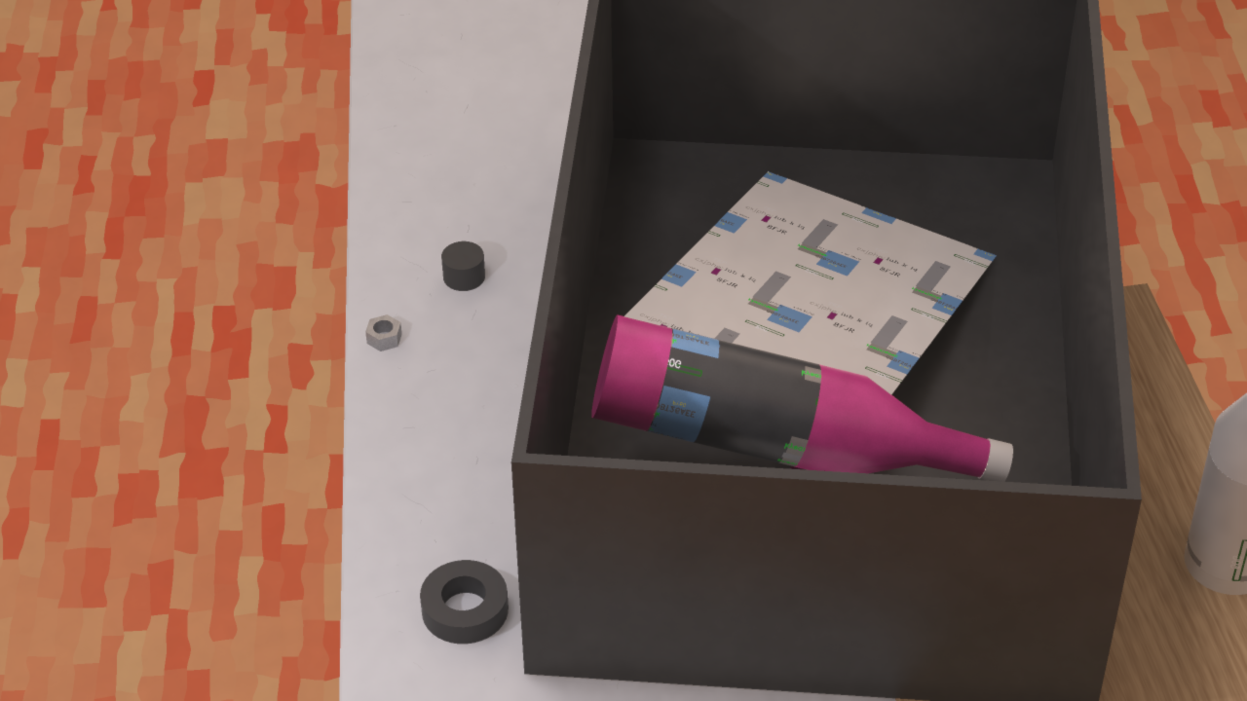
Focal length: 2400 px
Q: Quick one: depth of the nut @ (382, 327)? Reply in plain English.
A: The camera is 6.4 feet from the nut @ (382, 327).
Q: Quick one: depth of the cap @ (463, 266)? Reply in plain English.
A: The camera is 6.4 feet from the cap @ (463, 266).
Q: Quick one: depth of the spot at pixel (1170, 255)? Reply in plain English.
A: The camera is 10.3 feet from the spot at pixel (1170, 255).
